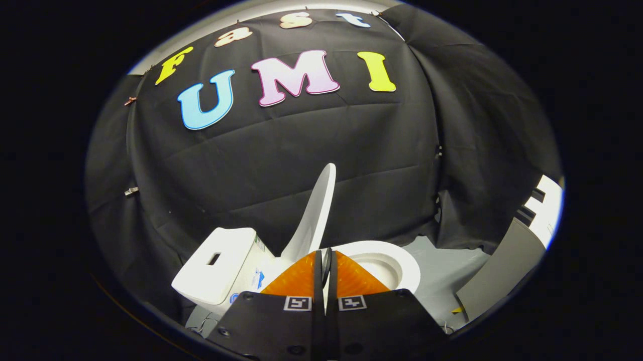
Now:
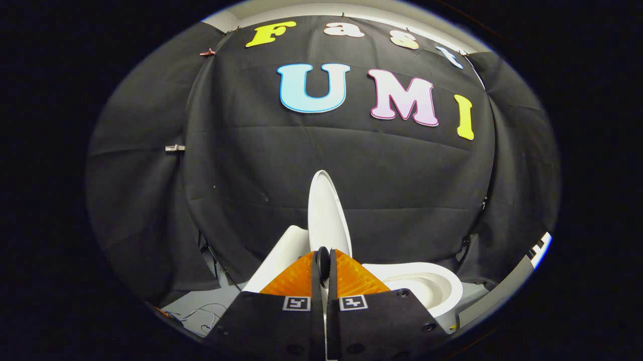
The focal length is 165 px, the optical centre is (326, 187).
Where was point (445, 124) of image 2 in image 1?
[350, 85]
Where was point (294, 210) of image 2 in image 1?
[226, 214]
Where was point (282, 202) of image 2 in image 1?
[214, 209]
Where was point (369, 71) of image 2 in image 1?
[253, 65]
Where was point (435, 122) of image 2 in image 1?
[335, 86]
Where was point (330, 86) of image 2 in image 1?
[219, 95]
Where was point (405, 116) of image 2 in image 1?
[296, 93]
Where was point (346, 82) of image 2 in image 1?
[232, 85]
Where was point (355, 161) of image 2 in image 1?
[259, 154]
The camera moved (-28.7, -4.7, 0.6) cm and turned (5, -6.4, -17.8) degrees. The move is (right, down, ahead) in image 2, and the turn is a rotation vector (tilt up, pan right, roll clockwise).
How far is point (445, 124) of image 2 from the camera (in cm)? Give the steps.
In image 1: (350, 85)
Lens distortion: too large to triangulate
Depth by eye ~ 63.5 cm
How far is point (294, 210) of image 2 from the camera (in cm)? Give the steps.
In image 1: (226, 214)
Lens distortion: too large to triangulate
Depth by eye ~ 74.3 cm
